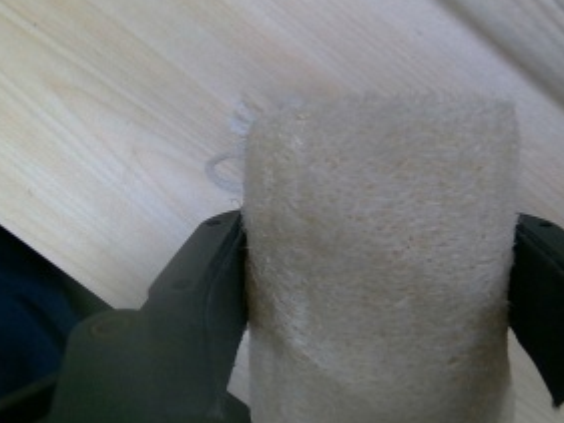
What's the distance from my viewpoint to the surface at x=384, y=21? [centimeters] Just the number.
14.6
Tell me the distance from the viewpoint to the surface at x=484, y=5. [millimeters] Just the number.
136
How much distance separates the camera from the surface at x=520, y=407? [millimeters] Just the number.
171
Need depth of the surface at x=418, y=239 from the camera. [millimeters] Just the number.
75
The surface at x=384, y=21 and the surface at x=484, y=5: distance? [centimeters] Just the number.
3.3
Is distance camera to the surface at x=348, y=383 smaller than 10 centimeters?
yes
